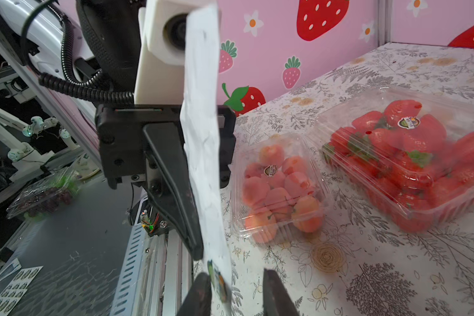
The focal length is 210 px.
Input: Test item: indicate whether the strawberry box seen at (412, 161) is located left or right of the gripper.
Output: right
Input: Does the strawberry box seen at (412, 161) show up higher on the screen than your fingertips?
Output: yes
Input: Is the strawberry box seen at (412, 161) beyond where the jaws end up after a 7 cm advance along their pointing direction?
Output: yes
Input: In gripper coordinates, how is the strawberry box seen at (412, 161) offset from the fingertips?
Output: 20.3 cm to the right, then 2.0 cm down, then 16.1 cm forward
